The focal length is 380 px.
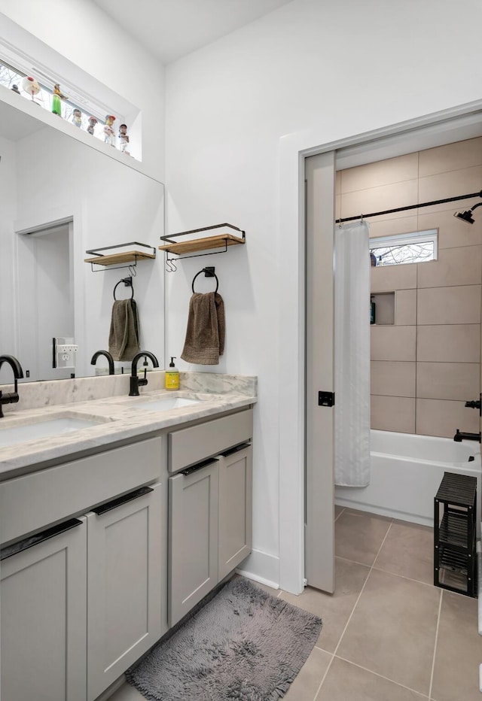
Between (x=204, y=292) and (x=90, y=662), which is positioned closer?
(x=90, y=662)

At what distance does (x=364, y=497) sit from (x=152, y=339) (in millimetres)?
1806

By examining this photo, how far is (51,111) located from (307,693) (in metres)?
2.48

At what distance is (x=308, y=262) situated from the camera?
1.80m

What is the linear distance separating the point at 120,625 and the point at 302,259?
156cm

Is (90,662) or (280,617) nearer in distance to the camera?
(90,662)

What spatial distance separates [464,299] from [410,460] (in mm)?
1236

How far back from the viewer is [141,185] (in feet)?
6.96

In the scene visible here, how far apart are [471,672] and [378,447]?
1.77 meters

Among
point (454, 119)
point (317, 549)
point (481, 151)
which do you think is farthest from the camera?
point (481, 151)

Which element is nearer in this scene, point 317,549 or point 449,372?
point 317,549

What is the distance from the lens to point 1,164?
153cm

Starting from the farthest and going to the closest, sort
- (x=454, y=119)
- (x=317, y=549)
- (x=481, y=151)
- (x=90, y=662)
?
1. (x=481, y=151)
2. (x=317, y=549)
3. (x=454, y=119)
4. (x=90, y=662)

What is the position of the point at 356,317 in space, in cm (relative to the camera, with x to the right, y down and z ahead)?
(79, -22, 260)

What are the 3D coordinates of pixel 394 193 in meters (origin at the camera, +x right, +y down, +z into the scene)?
(1.21, -1.24, 3.01)

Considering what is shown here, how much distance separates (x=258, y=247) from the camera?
1892 millimetres

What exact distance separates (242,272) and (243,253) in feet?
0.32

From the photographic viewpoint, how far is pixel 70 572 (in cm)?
104

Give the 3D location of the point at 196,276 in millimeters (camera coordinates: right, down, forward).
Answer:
(-247, -408, 2102)

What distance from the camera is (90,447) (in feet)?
3.61

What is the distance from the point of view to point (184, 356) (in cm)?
209

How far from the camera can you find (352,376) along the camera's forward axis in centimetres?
263

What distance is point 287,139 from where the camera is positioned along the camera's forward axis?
5.81 ft
